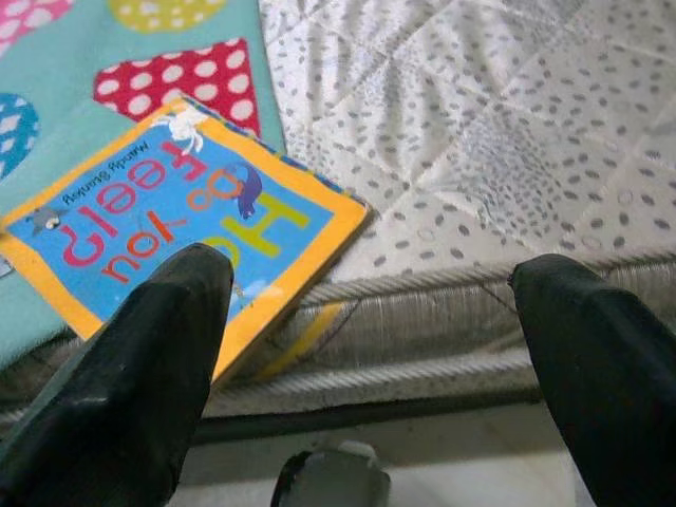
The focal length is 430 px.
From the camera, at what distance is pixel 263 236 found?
0.273 m

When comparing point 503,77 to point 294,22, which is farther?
point 294,22

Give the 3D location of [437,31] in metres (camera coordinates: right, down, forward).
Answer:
(0.088, -0.190, 0.374)

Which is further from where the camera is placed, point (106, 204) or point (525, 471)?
point (525, 471)

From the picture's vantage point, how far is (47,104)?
0.373 m

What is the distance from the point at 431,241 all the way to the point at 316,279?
76 millimetres

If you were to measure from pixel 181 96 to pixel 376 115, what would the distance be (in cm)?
16.1

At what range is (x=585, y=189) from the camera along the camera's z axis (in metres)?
0.278

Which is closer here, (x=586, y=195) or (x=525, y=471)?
(x=586, y=195)

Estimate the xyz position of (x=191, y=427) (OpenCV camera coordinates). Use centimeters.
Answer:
(-2.6, 3.2, 7.7)

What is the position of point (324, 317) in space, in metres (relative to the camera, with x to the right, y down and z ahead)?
(-0.007, 0.041, 0.262)

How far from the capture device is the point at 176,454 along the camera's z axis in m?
0.071

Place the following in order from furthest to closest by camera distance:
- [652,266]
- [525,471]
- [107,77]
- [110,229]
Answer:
[525,471] → [107,77] → [110,229] → [652,266]

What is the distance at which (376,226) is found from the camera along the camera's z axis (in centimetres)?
28.3

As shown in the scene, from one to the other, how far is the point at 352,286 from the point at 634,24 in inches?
12.64

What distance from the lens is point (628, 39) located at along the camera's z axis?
0.341 m

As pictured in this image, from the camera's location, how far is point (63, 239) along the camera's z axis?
285mm

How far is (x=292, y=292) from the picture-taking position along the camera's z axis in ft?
0.829

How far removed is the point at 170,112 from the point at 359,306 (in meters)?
0.220

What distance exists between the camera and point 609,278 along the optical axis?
0.825 feet

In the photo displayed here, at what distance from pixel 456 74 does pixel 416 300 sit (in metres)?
0.198

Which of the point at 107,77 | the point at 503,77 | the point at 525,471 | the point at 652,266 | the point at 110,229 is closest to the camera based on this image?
the point at 652,266

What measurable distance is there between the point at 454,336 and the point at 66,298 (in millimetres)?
239
